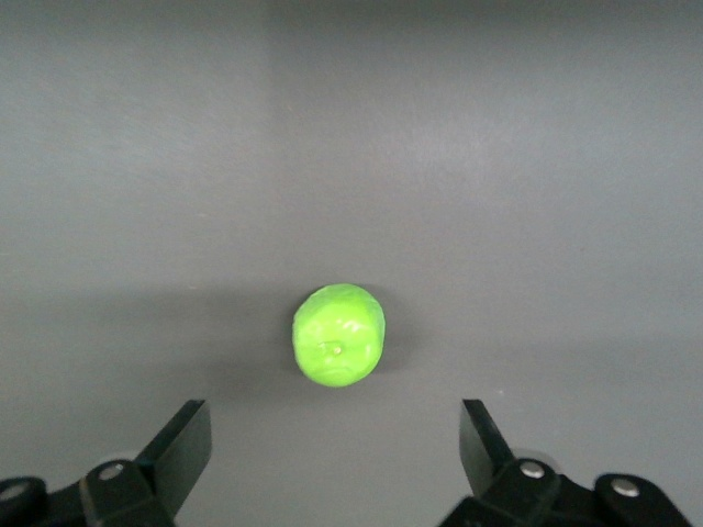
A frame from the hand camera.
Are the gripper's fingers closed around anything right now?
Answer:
No, they're empty.
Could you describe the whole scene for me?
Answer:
A plain grey surface fills the view, with soft shadows across it. A single glossy, lime-green rounded object rests near the middle. Two black gripper fingers with silver screws reach in from the bottom corners.
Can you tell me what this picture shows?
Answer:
A shiny bright green, roundish object that looks like a toy apple sits on a plain grey surface in front of two black gripper fingers.
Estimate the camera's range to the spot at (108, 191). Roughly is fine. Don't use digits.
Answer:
thirty-five centimetres
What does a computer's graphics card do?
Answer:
It handles the calculations needed to draw images and video on the screen.
